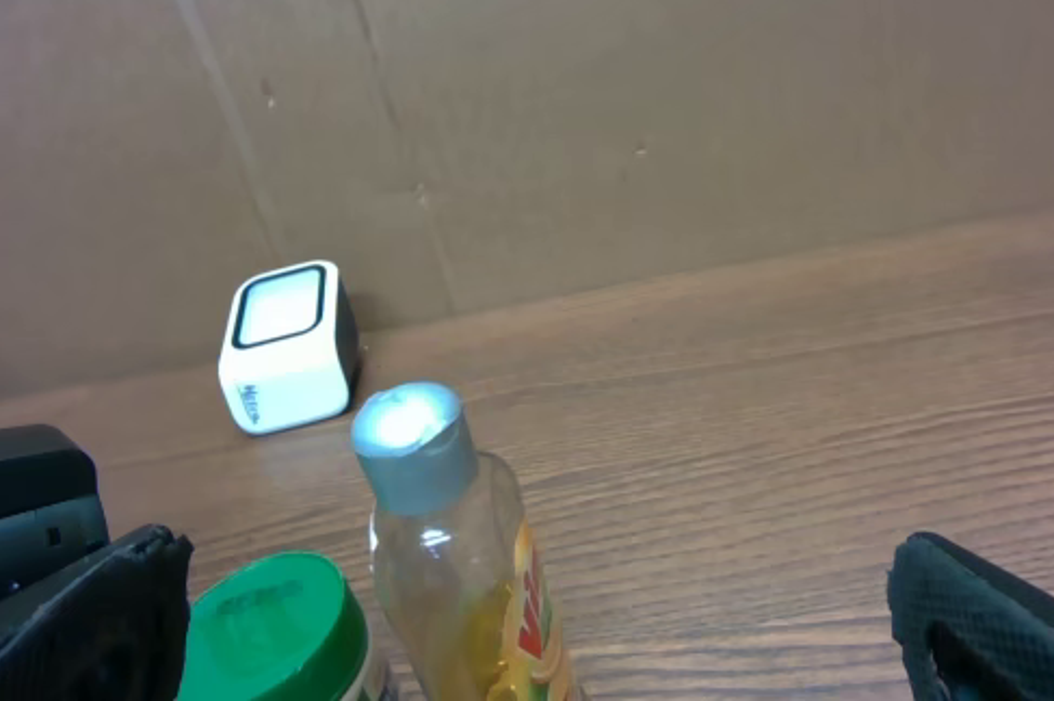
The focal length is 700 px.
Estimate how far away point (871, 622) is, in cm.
28.3
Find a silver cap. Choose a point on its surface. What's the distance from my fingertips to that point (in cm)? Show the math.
Where the fingertips would meet: at (554, 566), depth ≈ 9.5 cm
Silver cap: at (412, 438), depth ≈ 18.3 cm
Forward = object depth - fingertip depth = 18.3 - 9.5 = 8.8 cm
Right of the fingertips ≈ -3.7 cm
Down from the fingertips ≈ -0.1 cm
Distance = √(forward² + right² + down²) = √(8.8² + (-3.7)² + (-0.1)²) = 9.5 cm
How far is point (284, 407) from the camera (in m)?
0.524
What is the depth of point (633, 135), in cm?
57.9
